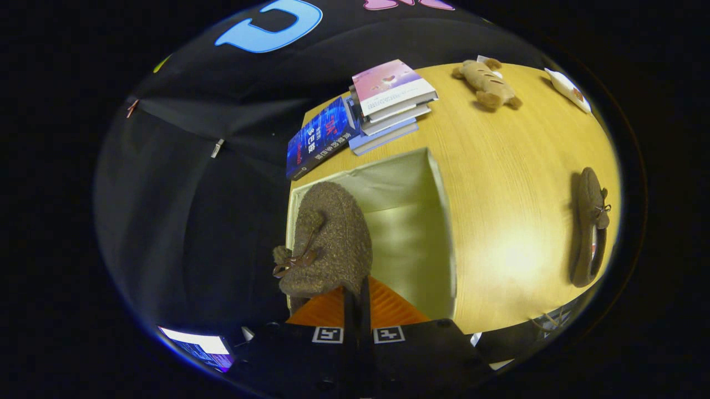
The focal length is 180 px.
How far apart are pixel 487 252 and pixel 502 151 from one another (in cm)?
22.0

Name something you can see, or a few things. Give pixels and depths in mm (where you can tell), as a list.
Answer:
- brown fuzzy shoe [328, 244]
- open storage box [438, 221]: 299 mm
- wooden desk [510, 182]: 242 mm
- plush toy [488, 82]

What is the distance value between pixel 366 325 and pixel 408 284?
257mm

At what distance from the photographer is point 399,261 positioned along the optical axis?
31.7 cm

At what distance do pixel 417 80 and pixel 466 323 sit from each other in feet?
1.844

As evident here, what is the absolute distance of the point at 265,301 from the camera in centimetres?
64.7

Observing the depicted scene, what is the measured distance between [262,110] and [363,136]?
61.1 cm

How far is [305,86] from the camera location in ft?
1.793

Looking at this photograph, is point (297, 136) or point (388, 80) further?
point (297, 136)

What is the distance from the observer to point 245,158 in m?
0.754

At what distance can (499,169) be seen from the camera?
0.845 ft

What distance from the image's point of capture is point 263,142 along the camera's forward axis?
80.0 cm

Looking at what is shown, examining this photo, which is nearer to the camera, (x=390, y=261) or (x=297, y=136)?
(x=390, y=261)

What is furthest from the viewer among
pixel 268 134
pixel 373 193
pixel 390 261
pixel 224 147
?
pixel 268 134

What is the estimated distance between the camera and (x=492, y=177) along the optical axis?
265 mm

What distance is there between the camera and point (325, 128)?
0.428m

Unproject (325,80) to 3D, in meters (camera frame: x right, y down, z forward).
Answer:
(-0.136, -0.556, 0.528)

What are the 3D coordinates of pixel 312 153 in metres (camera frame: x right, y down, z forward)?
(-0.125, -0.158, 0.444)
